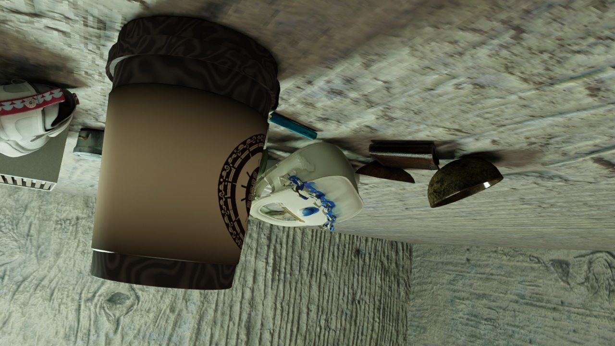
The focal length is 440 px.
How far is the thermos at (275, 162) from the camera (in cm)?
85.7
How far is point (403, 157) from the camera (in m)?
0.71
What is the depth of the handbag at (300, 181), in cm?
77.8
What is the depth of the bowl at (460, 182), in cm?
72.4
